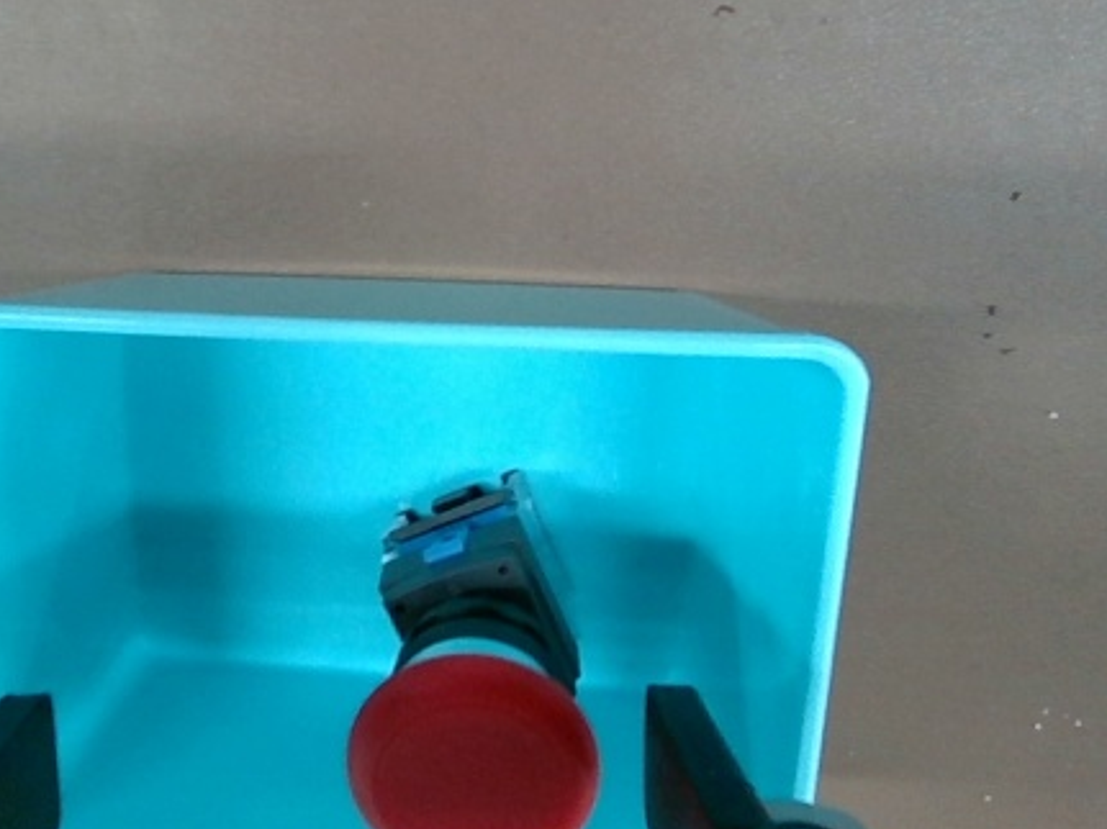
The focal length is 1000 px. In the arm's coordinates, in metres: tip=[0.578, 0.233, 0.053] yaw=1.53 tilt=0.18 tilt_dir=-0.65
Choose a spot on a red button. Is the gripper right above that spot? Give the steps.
Red button: pixel (471, 748)
Going straight down, the gripper lands at: (356, 712)
Error right in the picture ≈ 0.020 m
Error up in the picture ≈ 0.007 m, ignoring height (the point only appears below the landing spot because of the viewpoint)
Picture right, in the arm's axes = (cos(yaw), sin(yaw)) = (cos(1.53), sin(1.53)) = (0.041, 0.999)
Picture up, in the arm's axes = (-sin(yaw), cos(yaw)) = (-0.999, 0.041)
Move = error right × picture right + error up × picture up = 0.020 × (0.041, 0.999) + 0.007 × (-0.999, 0.041) = (-0.006, 0.020) m
New position = tip + move = (0.578, 0.233) + (-0.006, 0.020) = (0.572, 0.253) m
Length of the move = √((-0.006)² + 0.020²) = 0.021 m
Lined up (within 0.02 m)? 0.021 ≥ 0.02, so no
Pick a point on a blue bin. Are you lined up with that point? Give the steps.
Blue bin: pixel (157, 468)
Going straight down, the gripper lands at: (356, 712)
Error right in the picture ≈ -0.055 m
Error up in the picture ≈ 0.019 m
Picture right, in the arm's axes = (cos(yaw), sin(yaw)) = (cos(1.53), sin(1.53)) = (0.041, 0.999)
Picture up, in the arm's axes = (-sin(yaw), cos(yaw)) = (-0.999, 0.041)
Move = error right × picture right + error up × picture up = -0.055 × (0.041, 0.999) + 0.019 × (-0.999, 0.041) = (-0.021, -0.054) m
New position = tip + move = (0.578, 0.233) + (-0.021, -0.054) = (0.557, 0.179) m
Length of the move = √((-0.021)² + (-0.054)²) = 0.058 m
Lined up (within 0.02 m)? 0.058 ≥ 0.02, so no
